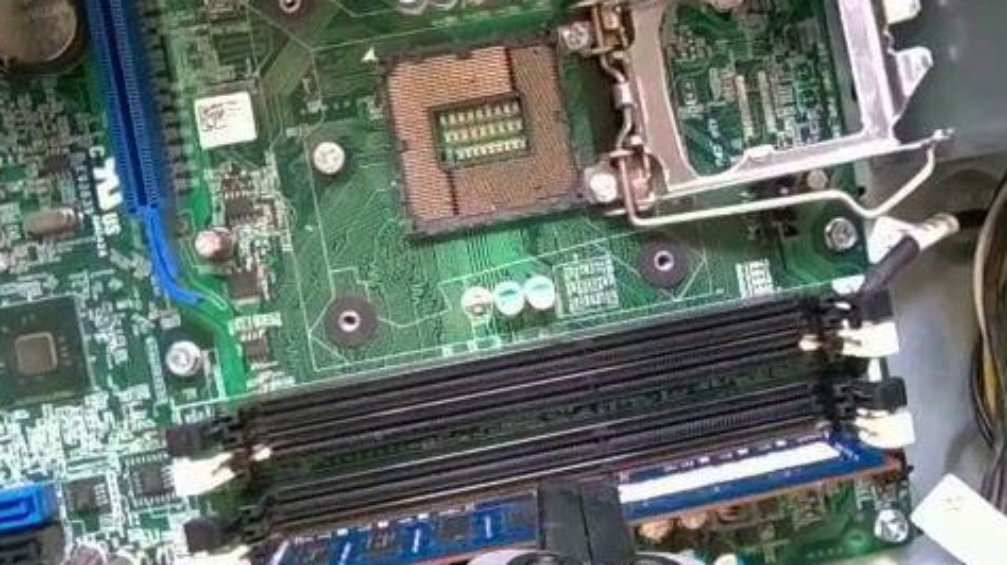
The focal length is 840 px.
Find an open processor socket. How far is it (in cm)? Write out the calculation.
Pixel: (476, 137)
Edge pixels: (466, 52), (497, 221)
Size in the image = sqrt((497 - 466)^2 + (221 - 52)^2) = 172 px
Actual size ≈ 4.0 cm
Distance from the camera = focal length * actual size / size in the image = 840 * 4.0 / 172 = 19.5 cm
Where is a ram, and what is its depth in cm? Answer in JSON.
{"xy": [740, 470], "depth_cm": 17.7}
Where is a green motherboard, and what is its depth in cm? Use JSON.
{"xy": [328, 264], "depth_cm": 19.4}
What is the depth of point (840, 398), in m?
0.19
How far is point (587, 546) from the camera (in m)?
0.13
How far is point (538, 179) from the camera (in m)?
0.20
